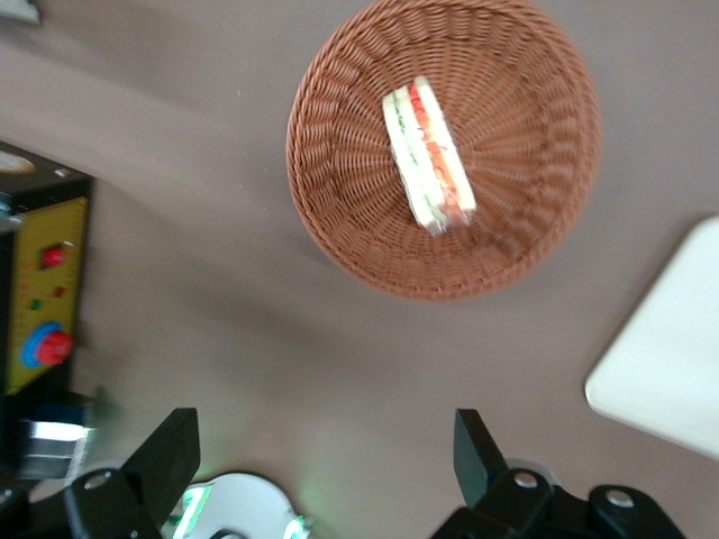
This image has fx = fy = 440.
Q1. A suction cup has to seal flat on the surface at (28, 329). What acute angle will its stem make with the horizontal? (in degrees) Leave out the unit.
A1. 3

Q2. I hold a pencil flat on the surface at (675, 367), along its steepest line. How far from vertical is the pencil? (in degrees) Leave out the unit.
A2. 89

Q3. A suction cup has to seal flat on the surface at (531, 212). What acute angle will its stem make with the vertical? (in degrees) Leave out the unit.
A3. 50

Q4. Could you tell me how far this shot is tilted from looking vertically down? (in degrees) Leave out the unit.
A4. 21

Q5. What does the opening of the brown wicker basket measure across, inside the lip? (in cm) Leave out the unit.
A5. 28.0

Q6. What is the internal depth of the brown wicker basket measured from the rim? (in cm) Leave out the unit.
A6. 4.3

